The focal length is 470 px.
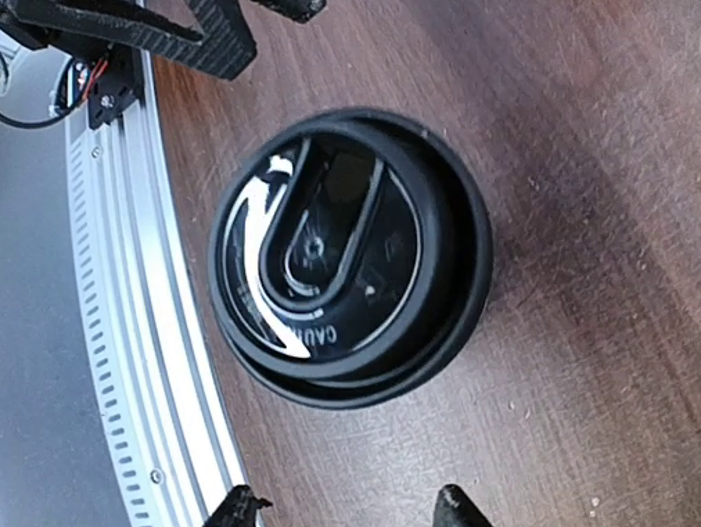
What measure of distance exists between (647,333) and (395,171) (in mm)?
153

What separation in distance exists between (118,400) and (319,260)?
278mm

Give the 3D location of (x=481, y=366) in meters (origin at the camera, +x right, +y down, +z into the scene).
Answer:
(0.063, 0.049, 0.216)

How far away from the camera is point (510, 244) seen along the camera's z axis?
0.218 metres

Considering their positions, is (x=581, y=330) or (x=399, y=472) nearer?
(x=581, y=330)

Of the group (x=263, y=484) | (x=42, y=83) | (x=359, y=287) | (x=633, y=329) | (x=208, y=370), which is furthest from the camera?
(x=42, y=83)

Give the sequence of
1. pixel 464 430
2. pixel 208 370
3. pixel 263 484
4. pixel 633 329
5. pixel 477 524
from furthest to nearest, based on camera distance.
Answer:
pixel 208 370
pixel 263 484
pixel 464 430
pixel 633 329
pixel 477 524

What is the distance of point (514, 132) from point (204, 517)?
0.300m

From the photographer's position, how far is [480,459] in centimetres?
20.9

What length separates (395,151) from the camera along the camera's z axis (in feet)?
0.380

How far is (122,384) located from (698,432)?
363 mm

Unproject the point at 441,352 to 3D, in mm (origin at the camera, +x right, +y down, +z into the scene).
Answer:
(23, 23, 118)

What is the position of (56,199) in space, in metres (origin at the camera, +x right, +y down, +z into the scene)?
(-0.287, -0.063, 0.394)

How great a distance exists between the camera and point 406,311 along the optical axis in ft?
0.359

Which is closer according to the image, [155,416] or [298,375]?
[298,375]

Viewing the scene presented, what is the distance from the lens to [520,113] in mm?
223

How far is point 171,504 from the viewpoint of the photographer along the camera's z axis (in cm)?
28.3

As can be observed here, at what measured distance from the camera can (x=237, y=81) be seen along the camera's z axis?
1.018 ft

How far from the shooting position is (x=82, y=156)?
38.4cm

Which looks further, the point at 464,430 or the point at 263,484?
the point at 263,484

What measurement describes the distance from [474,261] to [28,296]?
0.453 meters

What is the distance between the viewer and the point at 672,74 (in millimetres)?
189
